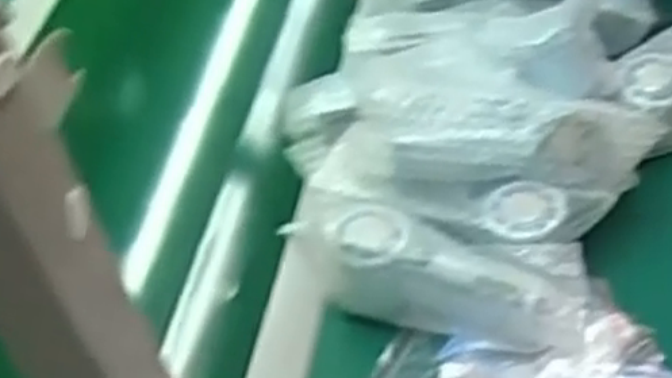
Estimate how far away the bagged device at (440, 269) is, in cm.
67.9
